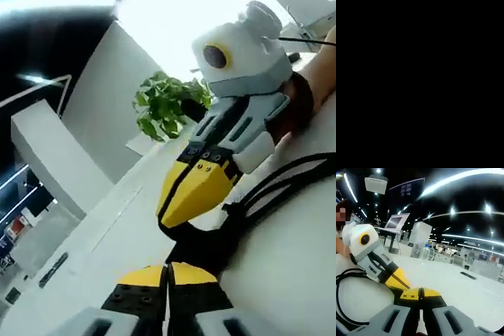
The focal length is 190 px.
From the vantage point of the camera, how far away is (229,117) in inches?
6.10

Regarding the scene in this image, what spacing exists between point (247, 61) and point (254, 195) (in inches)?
4.37

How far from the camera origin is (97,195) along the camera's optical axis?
2.707m

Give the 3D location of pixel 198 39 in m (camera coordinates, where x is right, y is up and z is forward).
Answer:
(0.025, 0.108, 0.132)

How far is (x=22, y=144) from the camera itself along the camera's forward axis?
2.370m

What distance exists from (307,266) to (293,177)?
7.9 centimetres

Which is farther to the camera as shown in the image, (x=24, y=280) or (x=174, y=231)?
(x=24, y=280)

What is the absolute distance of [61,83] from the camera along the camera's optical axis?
2874 millimetres

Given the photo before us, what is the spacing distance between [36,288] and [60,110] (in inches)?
161.50

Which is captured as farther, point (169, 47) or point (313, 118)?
point (169, 47)

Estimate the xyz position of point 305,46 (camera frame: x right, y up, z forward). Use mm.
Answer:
(1547, 1383, 1376)

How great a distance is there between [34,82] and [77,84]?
95.7 cm

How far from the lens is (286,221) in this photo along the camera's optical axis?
10.8cm

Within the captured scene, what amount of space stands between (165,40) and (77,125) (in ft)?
8.419

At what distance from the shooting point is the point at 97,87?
292.4 centimetres

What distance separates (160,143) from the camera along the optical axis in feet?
3.972

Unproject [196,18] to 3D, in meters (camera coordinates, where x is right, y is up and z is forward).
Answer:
(0.346, 1.818, 1.762)

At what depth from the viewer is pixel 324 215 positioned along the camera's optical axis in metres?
0.085

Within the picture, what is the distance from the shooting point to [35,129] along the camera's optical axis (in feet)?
7.847

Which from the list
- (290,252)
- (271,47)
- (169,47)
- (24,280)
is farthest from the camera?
(169,47)

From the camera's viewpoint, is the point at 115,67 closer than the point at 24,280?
No

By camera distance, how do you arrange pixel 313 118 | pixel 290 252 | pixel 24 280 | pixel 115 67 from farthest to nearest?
pixel 115 67, pixel 24 280, pixel 313 118, pixel 290 252

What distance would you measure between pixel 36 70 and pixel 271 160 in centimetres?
317.5
